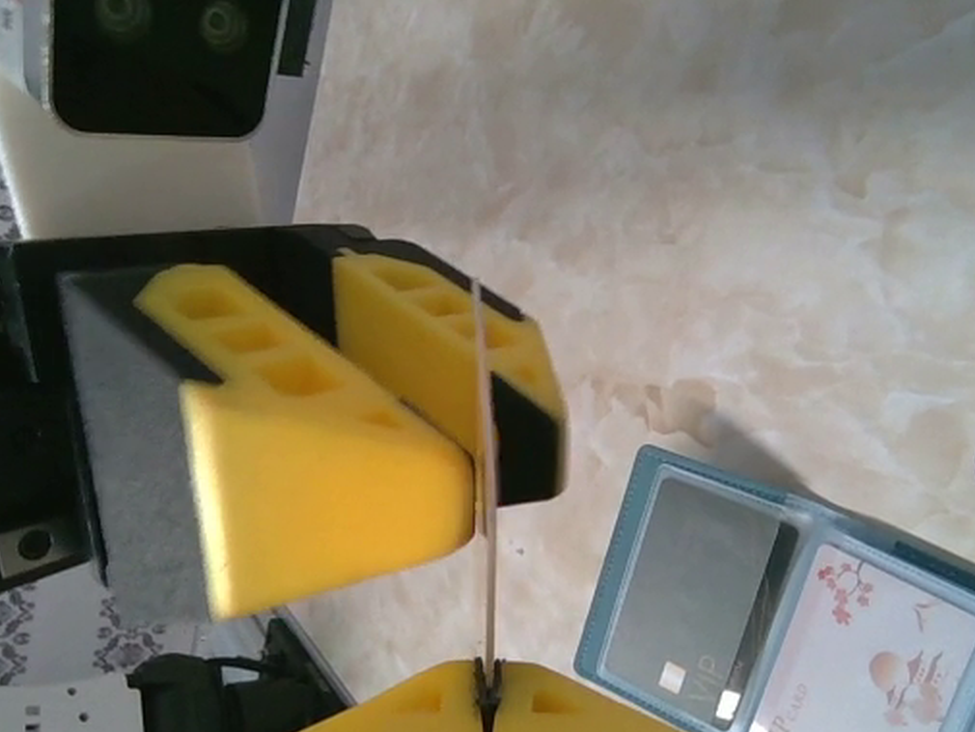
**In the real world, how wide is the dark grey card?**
2.2 in

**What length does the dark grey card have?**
3.4 in

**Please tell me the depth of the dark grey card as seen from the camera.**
11.4 in

